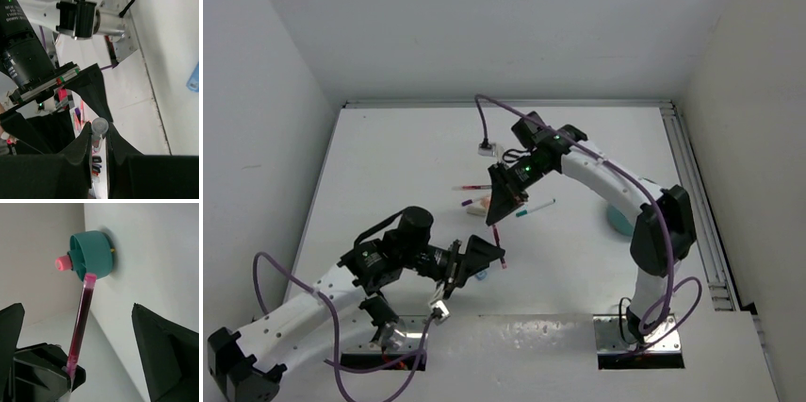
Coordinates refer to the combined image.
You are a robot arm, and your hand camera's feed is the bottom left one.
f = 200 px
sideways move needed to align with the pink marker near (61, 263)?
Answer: 5.9 centimeters to the left
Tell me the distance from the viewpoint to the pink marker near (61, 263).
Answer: 55.6 centimeters
